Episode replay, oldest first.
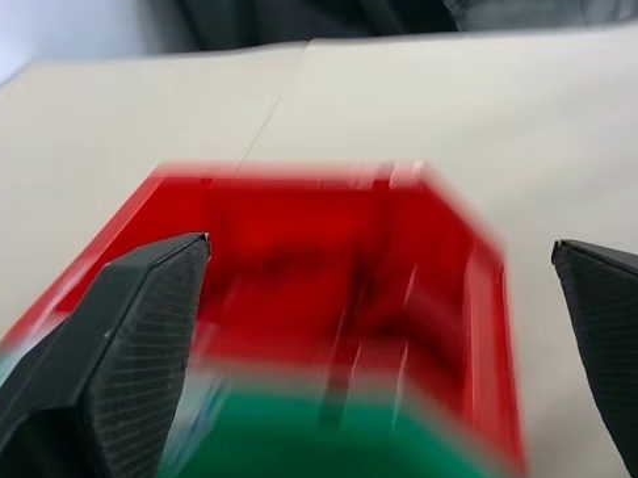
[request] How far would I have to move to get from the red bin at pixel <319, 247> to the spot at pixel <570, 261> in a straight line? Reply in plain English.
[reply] Around 0.178m, point to point.
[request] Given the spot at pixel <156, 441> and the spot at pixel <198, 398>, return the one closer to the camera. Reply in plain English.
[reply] The closer one is the spot at pixel <156, 441>.
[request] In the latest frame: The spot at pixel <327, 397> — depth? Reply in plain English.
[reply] The depth is 0.147m.
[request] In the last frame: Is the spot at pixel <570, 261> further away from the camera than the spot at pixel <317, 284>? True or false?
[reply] False.
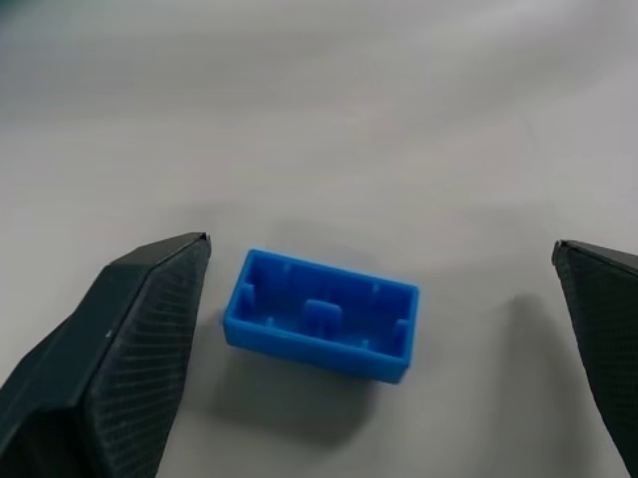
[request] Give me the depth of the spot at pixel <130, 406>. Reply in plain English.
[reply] Its depth is about 0.067m.
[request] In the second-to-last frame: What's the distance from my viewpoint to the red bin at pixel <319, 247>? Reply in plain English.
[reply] Looks like 0.268m.
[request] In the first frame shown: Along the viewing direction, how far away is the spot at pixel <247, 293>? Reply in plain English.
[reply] Around 0.258m.
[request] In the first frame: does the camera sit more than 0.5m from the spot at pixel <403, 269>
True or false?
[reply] False.
